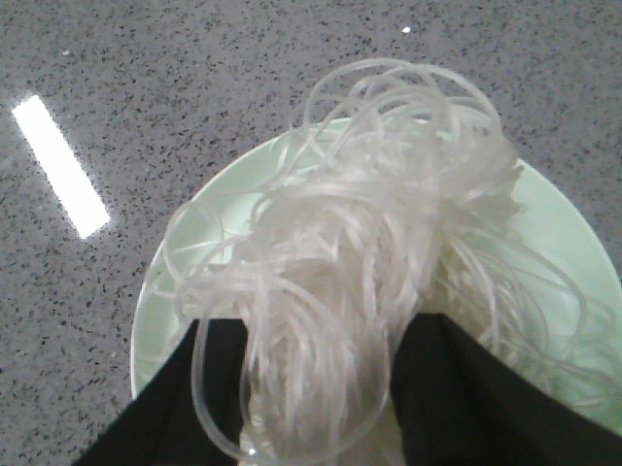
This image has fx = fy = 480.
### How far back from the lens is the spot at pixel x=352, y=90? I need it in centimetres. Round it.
24

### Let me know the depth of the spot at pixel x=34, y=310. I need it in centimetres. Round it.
22

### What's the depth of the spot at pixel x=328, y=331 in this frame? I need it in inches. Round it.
4

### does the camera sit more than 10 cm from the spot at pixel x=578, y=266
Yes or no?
Yes

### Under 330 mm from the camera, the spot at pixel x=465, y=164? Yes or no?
Yes

